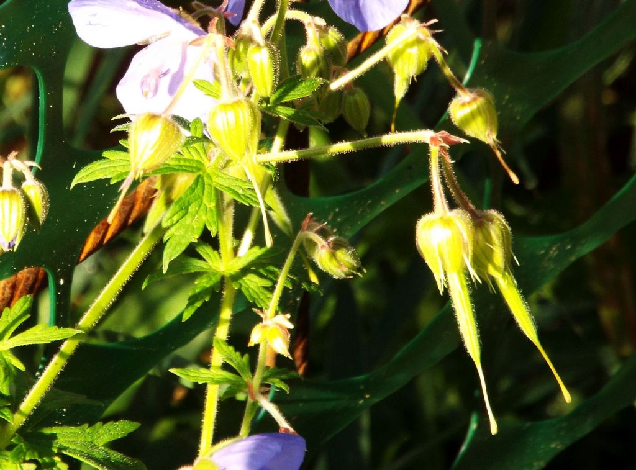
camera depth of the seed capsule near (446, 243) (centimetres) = 17
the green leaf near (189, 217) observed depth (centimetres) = 17
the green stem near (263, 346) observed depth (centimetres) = 18
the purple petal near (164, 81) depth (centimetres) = 19
